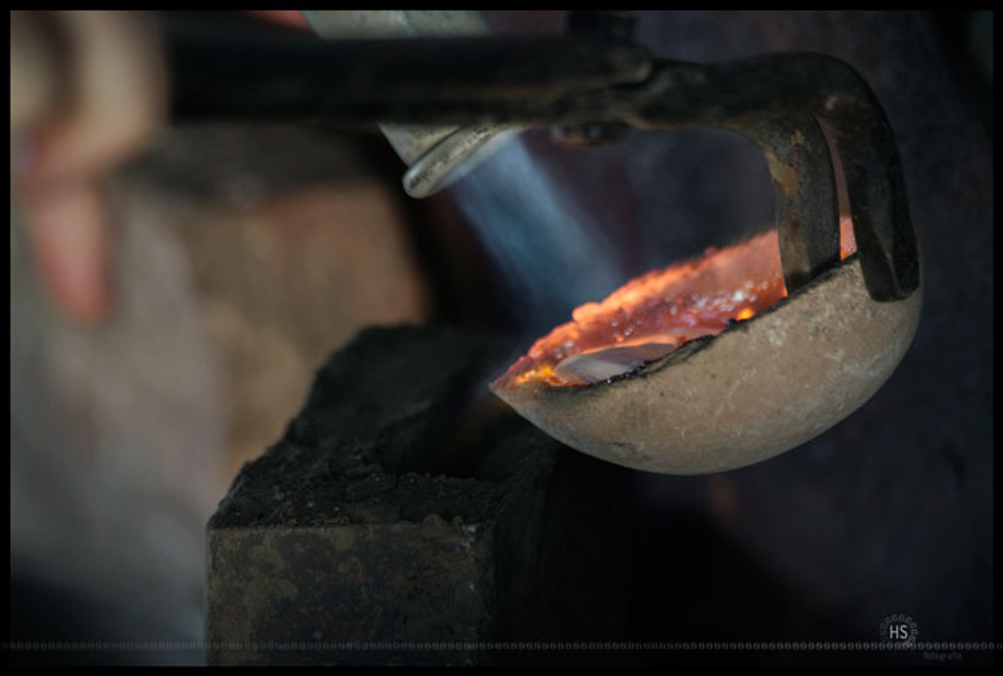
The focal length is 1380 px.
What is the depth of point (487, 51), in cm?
30.4
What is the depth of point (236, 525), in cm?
40.7
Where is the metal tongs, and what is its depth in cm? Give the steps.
Position in the image: (598, 108)
Edges: (177, 42), (898, 169)
Apparent span = √((898 − 177)² + (169 − 42)²) = 732 px
Actual span ≈ 17.0 cm
Distance from the camera = focal length × actual span ÷ apparent span = 1380 × 17.0 ÷ 732 = 32.0 cm
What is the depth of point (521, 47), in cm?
30.8
